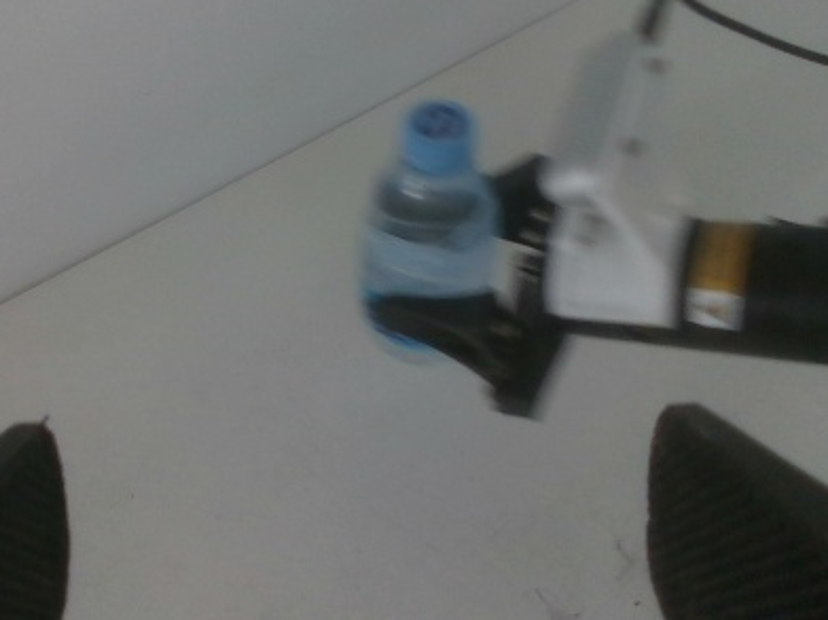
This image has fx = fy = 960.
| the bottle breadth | 5.6 centimeters |
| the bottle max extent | 8.6 centimeters |
